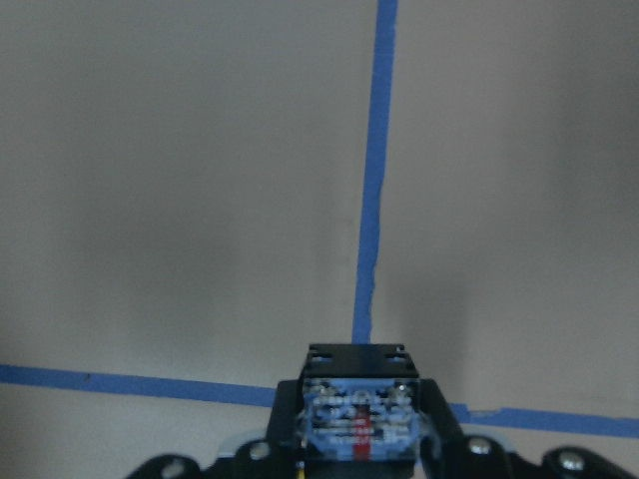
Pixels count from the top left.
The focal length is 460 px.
**i need the depth for the surface at <470, 351>
a. 228 mm b. 476 mm**
a

**Give me the depth of the surface at <139, 228>.
a. 462 mm b. 235 mm**
b

**What's the distance to the surface at <149, 321> from the camera position?
a. 334 mm b. 473 mm c. 167 mm d. 237 mm**
d

**What depth does the camera see the surface at <391, 165> at?
a. 227 mm b. 641 mm c. 382 mm**
a

**What is the depth value of the surface at <18, 431>?
a. 242 mm b. 477 mm**
a

**Range to the surface at <622, 335>?
a. 333 mm b. 493 mm c. 224 mm**
c

**How far back from the lens is the surface at <53, 224>?
a. 238 mm b. 446 mm**
a

